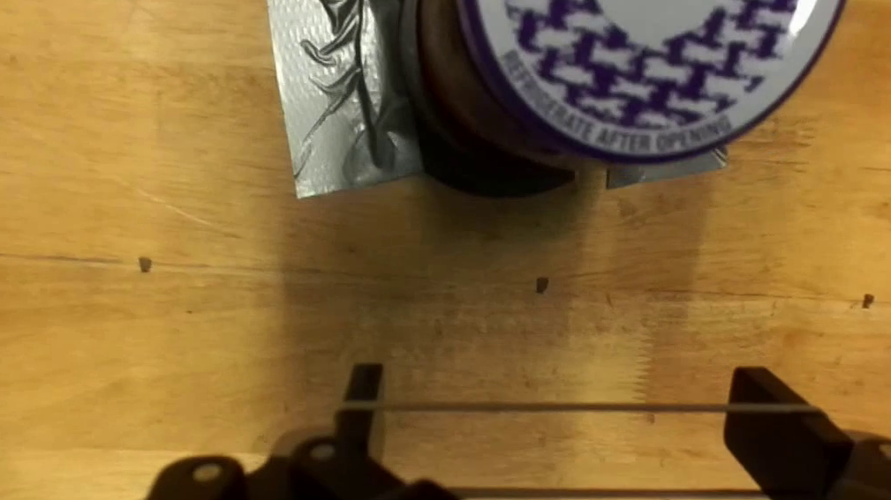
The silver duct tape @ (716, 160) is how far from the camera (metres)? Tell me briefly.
It's 0.245 m away.
